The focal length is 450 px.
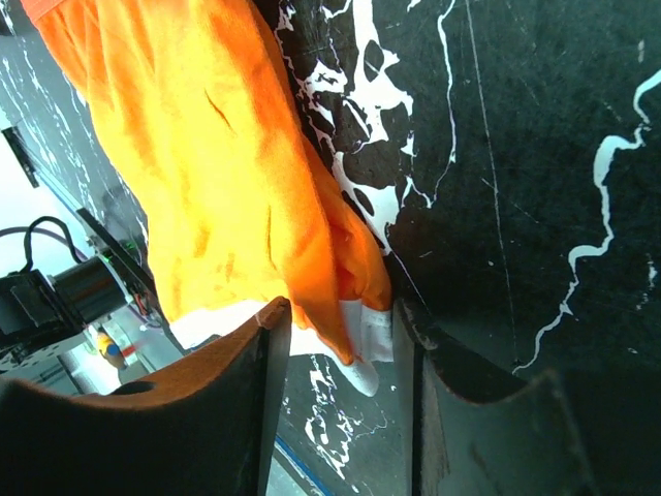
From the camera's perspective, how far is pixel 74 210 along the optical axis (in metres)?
0.570

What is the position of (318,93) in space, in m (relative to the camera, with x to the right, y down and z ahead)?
(-0.003, -0.045, 0.131)

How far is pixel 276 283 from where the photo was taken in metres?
0.163

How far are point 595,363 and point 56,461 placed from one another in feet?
0.355

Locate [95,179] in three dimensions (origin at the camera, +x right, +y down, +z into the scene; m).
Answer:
(-0.203, -0.059, 0.403)

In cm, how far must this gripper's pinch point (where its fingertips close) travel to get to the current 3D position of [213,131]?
7.5

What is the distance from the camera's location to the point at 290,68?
0.135m

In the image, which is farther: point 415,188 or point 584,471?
point 415,188

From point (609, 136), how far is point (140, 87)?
0.587 feet

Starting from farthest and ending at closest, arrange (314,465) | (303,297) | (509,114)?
(314,465) > (303,297) > (509,114)

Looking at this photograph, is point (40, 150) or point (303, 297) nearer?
point (303, 297)

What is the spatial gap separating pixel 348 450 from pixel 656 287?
224mm

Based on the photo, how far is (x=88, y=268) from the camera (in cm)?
48.1

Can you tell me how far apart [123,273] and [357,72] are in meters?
0.440

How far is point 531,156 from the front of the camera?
0.296 feet

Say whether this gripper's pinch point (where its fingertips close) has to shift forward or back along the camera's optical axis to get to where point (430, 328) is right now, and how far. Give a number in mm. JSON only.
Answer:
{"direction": "back", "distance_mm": 41}

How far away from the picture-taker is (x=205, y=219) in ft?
0.701

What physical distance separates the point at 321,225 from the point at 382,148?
29mm

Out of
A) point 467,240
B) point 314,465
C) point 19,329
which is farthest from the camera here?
point 19,329

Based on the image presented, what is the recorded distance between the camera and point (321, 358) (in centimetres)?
22.7

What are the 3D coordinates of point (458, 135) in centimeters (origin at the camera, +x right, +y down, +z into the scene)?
(3.0, -2.6, 10.2)

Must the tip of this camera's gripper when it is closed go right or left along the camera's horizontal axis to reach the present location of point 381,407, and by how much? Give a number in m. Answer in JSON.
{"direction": "right", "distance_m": 0.021}

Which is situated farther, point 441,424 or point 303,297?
point 303,297

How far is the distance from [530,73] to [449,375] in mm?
58

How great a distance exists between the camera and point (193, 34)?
0.414 ft

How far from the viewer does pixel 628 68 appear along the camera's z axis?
2.75 inches

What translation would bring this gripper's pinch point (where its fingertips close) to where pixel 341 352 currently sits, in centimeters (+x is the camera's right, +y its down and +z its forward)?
(0.1, 1.6, 0.2)
